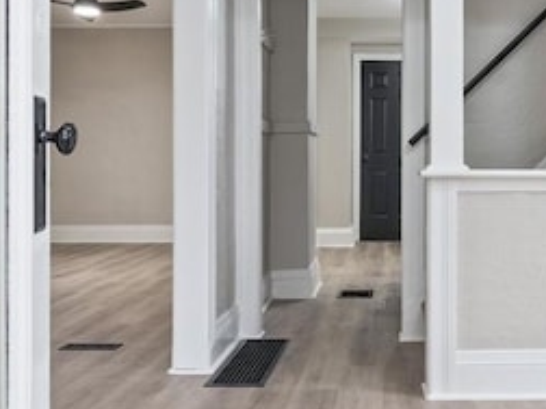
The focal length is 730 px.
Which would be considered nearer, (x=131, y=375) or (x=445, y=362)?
(x=445, y=362)

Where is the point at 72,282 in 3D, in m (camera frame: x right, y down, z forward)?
(-1.38, 0.54, 5.59)

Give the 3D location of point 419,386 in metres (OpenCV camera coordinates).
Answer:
(0.57, 0.70, 2.83)

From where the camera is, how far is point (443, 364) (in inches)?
105

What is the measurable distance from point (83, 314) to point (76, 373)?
4.06 ft

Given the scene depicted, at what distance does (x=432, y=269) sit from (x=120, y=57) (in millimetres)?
6078

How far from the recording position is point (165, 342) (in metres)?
3.71

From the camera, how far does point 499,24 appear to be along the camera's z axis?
10.3 feet

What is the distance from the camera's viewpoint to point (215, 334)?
10.7 ft

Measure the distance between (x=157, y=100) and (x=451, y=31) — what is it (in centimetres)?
571

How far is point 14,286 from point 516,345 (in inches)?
78.7

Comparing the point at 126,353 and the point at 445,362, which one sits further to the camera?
the point at 126,353

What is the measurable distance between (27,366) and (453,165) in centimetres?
182

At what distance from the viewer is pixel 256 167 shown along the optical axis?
12.0 ft

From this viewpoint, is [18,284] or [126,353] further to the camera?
[126,353]

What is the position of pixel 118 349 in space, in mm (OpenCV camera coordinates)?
(-686, 662, 3603)

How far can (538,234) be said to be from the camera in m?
2.61

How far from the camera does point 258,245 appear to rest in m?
3.73

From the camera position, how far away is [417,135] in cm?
344

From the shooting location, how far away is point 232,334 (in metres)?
3.60

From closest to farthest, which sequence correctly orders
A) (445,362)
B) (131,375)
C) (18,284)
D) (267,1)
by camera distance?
(18,284), (445,362), (131,375), (267,1)

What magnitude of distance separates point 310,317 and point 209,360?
1.10 m

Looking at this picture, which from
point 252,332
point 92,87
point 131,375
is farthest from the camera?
point 92,87
